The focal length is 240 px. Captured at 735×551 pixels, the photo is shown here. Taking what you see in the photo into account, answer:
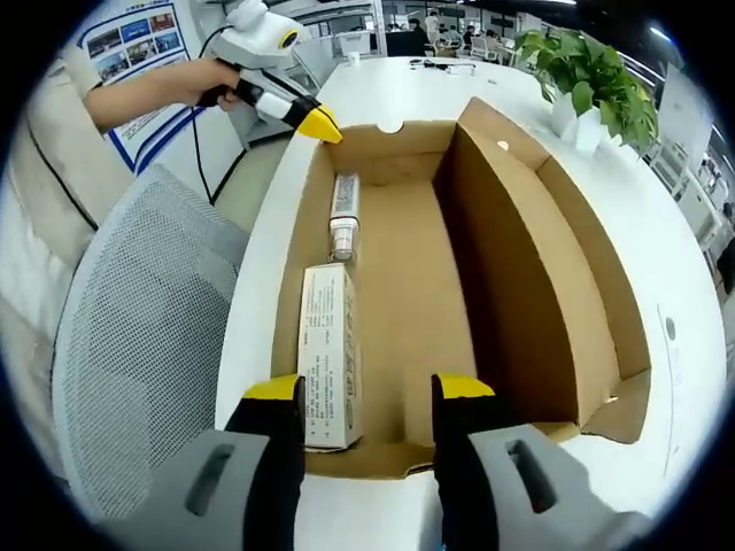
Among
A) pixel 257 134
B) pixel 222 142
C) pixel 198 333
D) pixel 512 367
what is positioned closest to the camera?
pixel 512 367

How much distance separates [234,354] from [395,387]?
154mm

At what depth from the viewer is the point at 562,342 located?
9.5 cm

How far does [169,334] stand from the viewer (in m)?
0.181

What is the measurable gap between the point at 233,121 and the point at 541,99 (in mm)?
2420

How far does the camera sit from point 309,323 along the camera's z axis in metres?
0.141

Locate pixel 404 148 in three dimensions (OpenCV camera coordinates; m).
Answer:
(0.041, -0.139, 0.246)

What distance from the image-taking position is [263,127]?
2.096 metres

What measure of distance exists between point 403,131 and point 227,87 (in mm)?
207

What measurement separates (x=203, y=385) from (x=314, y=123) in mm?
300

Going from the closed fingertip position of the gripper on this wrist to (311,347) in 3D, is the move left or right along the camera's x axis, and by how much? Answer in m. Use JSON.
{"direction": "left", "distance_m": 0.044}

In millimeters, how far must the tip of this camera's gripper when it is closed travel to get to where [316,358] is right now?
41

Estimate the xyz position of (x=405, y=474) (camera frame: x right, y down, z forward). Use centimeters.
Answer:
(1.6, 8.5, 7.4)

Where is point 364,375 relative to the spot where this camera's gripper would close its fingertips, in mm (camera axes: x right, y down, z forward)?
(-14, 28, 52)

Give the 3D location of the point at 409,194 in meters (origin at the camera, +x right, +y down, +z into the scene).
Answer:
(0.050, -0.094, 0.281)

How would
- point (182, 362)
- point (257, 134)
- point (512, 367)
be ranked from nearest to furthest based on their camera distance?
point (512, 367)
point (182, 362)
point (257, 134)

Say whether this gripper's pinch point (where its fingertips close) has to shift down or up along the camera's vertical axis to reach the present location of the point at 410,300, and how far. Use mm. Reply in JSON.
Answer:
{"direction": "up", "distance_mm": 30}

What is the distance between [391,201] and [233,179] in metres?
2.148

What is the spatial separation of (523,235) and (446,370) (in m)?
0.116

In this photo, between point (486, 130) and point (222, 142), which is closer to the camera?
point (486, 130)

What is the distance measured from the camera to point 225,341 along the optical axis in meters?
0.208

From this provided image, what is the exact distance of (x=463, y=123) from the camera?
0.217 m

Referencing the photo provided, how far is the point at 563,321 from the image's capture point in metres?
0.097

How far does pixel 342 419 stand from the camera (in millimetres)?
109

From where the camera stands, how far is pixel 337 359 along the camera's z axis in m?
0.127

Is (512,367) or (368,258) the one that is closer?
(512,367)
